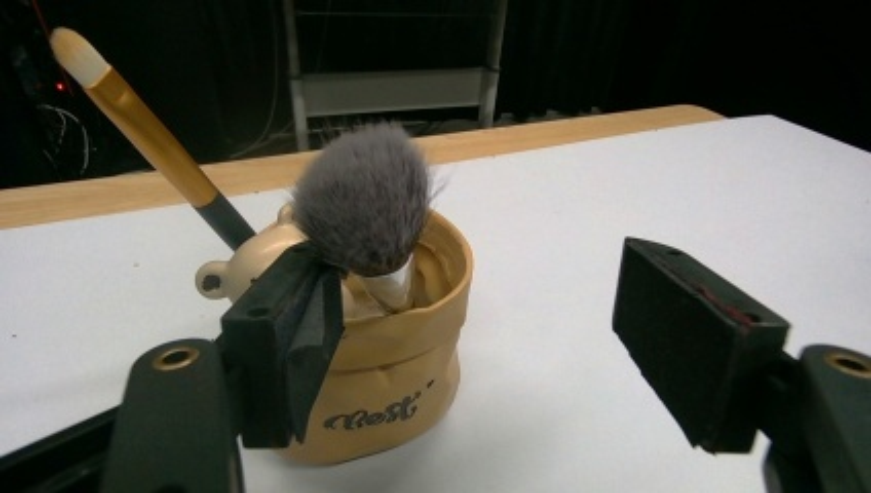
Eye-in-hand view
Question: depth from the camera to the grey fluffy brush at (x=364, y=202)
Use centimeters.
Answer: 7.6 centimeters

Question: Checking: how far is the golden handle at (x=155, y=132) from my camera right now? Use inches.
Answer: 3.7 inches

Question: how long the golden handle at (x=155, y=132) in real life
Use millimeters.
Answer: 59 millimeters

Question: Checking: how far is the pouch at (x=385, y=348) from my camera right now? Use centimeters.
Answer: 13.7 centimeters

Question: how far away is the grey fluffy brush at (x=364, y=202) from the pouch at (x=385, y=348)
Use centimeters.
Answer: 7.2 centimeters

